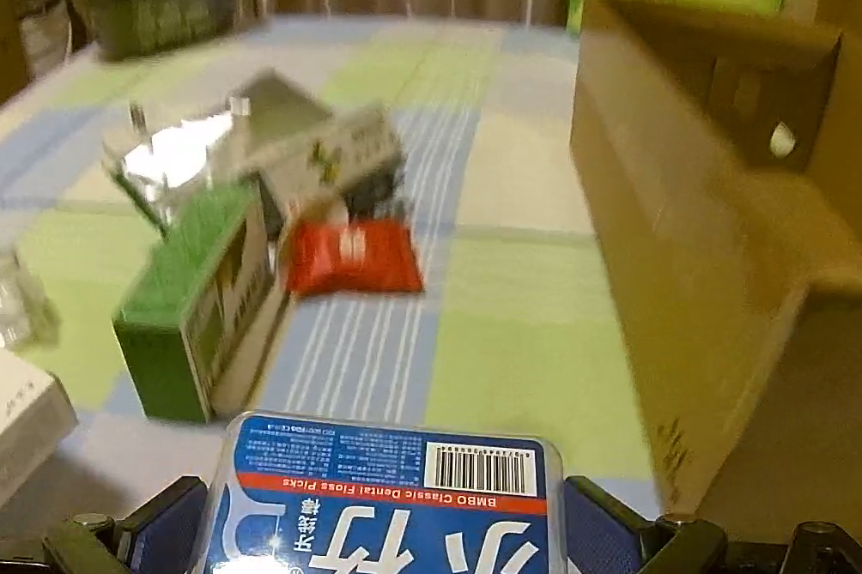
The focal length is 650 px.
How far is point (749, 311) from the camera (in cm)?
16.1
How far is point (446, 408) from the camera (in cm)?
27.7
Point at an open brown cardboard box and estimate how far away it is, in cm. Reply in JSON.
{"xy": [772, 220], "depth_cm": 14.7}
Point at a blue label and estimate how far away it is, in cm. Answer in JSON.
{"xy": [385, 528], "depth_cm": 12.2}
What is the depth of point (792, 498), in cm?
18.3
